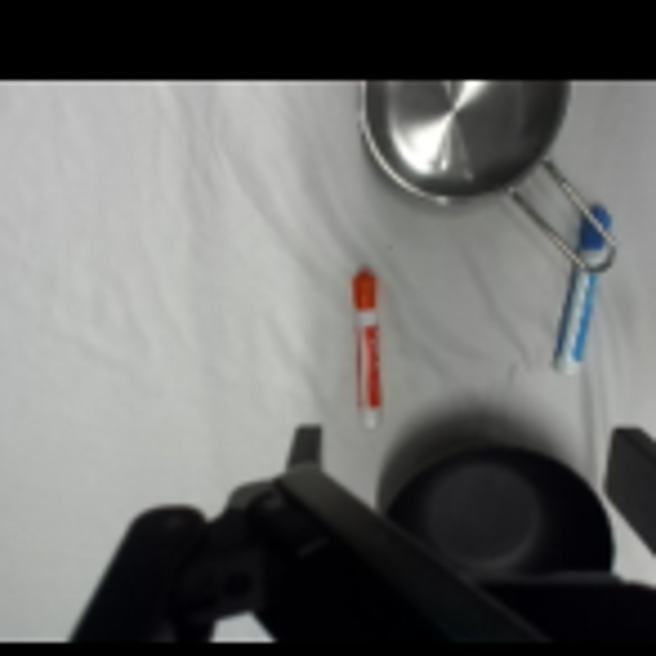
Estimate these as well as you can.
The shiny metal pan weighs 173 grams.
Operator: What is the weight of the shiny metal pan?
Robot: 173 grams
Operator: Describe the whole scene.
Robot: A white cloth surface holds a red marker, a blue marker and a shiny metal pan whose wire handle lies over the blue marker. Near the bottom is a dark round container, partly hidden by the black parts of a gripper. Black bands run along the top and bottom of the image.
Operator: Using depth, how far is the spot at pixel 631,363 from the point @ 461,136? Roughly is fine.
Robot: about 22 centimeters
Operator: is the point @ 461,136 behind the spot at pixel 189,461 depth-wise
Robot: nope
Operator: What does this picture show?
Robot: It shows a close view from a gripper of two markers, a shiny metal pan and a dark round container on a white cloth.
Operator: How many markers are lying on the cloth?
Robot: Two markers
